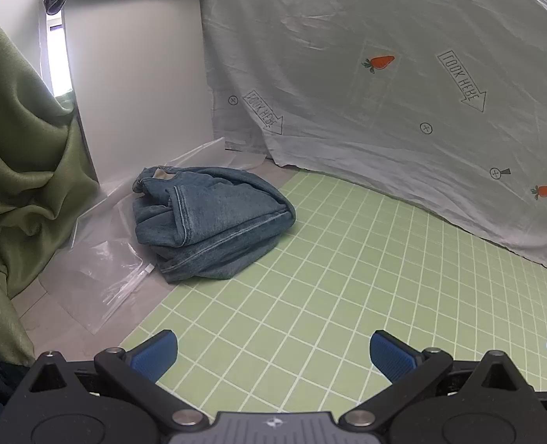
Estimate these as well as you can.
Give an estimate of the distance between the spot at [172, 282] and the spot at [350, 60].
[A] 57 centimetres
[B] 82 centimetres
[A]
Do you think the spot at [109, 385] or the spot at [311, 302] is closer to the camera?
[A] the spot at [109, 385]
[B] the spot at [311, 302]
[A]
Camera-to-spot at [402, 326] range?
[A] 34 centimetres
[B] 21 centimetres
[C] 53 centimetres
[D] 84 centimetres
[A]
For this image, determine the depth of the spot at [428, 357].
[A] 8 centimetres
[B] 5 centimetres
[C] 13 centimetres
[A]
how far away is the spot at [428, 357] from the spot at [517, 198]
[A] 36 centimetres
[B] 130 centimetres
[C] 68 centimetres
[C]
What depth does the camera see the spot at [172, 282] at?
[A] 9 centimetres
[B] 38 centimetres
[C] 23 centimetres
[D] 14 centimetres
[B]
